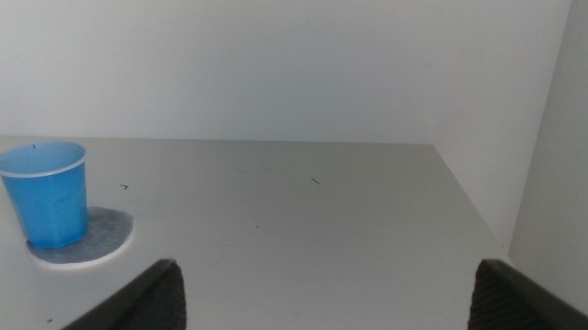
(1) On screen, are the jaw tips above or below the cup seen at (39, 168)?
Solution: The jaw tips appear below the cup seen at (39, 168) in the frame.
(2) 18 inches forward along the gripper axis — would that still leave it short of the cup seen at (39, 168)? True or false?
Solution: false
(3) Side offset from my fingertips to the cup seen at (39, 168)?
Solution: Close to 9 inches to the left.
